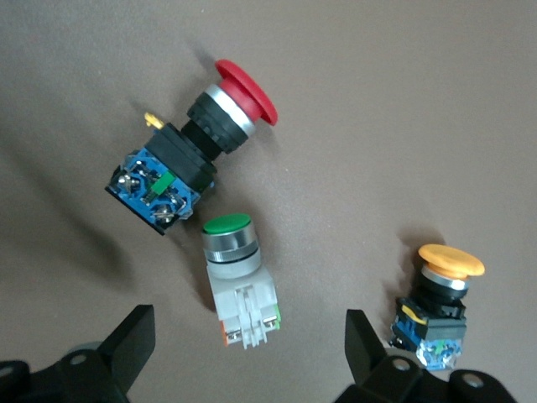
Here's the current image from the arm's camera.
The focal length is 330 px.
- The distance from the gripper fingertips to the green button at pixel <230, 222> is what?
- about 5.6 cm
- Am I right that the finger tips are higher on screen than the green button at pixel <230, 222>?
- no
